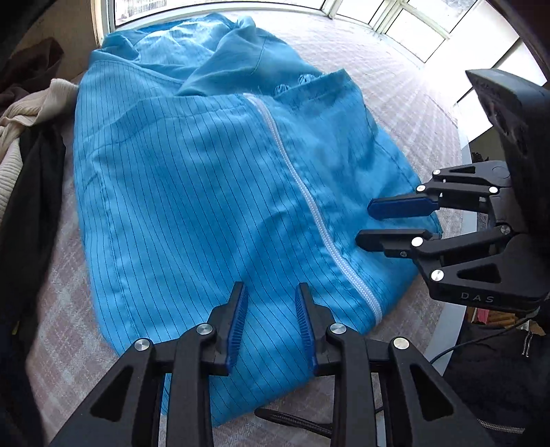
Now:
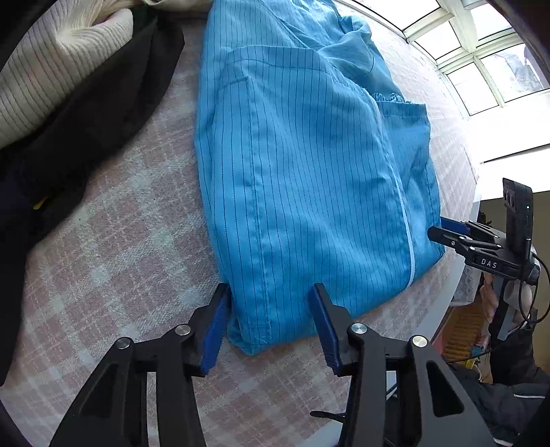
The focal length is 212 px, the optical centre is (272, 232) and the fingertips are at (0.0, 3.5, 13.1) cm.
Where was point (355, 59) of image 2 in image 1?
[234, 62]
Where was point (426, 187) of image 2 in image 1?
[391, 163]
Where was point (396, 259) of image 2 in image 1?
[332, 300]
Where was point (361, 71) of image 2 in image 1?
[244, 72]
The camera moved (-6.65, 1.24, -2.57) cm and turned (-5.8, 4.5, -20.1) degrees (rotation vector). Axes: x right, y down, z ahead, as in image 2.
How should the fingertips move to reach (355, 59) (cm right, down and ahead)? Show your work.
Match in image 1: (234, 62)
Lens distortion: too large to triangulate
Depth ≈ 14.0 cm
Right of the camera ≈ 8.0 cm
Down from the camera ≈ -16.6 cm
From the fingertips = (right, down, depth) - fingertips = (8.0, -16.6, 14.0) - (0.0, 3.5, 13.1) = (8.0, -20.1, 0.9) cm
Is that point where the fingertips would close? no
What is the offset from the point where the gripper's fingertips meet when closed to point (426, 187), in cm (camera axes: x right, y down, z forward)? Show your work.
Match in image 1: (391, 163)
Lens distortion: too large to triangulate
Depth ≈ 17.9 cm
Right of the camera ≈ 16.4 cm
Down from the camera ≈ -4.8 cm
From the fingertips = (right, down, depth) - fingertips = (16.4, -4.8, 17.9) - (0.0, 3.5, 13.1) = (16.4, -8.3, 4.8) cm
Is that point where the fingertips would close? no
